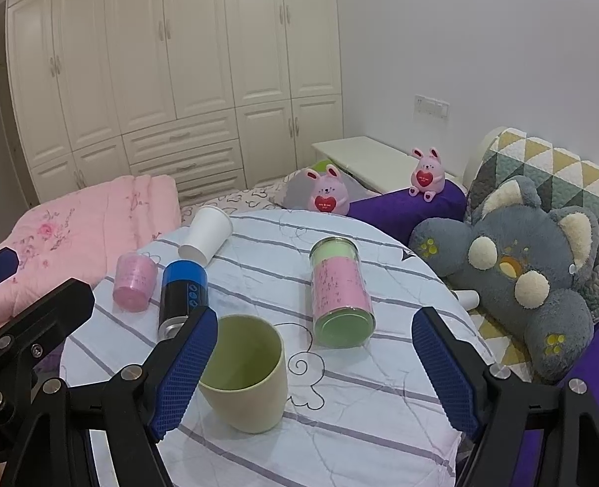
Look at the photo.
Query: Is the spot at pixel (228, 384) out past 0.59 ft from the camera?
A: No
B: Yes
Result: B
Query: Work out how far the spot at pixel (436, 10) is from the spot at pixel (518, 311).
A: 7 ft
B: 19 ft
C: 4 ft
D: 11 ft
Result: C
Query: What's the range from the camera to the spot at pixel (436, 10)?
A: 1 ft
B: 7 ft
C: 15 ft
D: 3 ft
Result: D
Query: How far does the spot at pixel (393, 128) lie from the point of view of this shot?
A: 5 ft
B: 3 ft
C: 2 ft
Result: A
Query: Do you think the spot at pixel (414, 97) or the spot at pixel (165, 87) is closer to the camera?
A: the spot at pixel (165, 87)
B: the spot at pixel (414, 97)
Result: B
